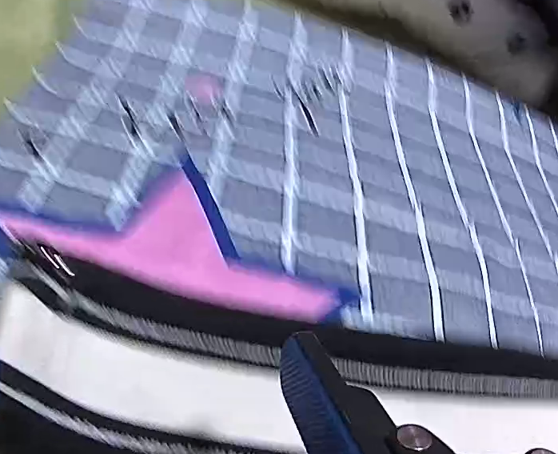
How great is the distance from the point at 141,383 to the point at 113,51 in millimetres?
252

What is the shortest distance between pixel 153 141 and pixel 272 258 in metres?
0.096

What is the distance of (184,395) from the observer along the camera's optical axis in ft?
0.501

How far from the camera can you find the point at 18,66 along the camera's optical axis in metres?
0.274

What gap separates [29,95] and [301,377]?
0.241 m

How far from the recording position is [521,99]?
1.700ft

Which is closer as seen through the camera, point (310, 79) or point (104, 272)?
point (104, 272)

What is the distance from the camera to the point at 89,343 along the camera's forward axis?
15.0 cm

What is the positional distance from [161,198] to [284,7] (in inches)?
14.11

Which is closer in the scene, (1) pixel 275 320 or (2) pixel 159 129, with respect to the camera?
(1) pixel 275 320

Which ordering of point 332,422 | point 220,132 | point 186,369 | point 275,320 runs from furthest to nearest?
1. point 220,132
2. point 275,320
3. point 186,369
4. point 332,422

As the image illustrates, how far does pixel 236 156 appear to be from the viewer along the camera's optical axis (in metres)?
0.277

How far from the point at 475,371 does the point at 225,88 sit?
9.33 inches

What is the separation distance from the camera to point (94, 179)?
0.747 feet

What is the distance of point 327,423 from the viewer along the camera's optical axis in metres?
0.088

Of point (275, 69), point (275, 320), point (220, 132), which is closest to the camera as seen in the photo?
point (275, 320)

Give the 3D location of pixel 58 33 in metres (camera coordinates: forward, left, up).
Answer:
(0.311, 0.153, 0.142)

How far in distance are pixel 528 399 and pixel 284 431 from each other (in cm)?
12.1

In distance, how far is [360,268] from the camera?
245 mm

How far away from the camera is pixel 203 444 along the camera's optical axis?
0.475 feet

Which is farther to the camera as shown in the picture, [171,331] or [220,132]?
[220,132]

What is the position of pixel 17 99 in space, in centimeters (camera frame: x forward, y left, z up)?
(25.0, 14.9, 7.5)

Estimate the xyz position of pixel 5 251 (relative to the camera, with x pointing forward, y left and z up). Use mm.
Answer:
(182, 112, -11)
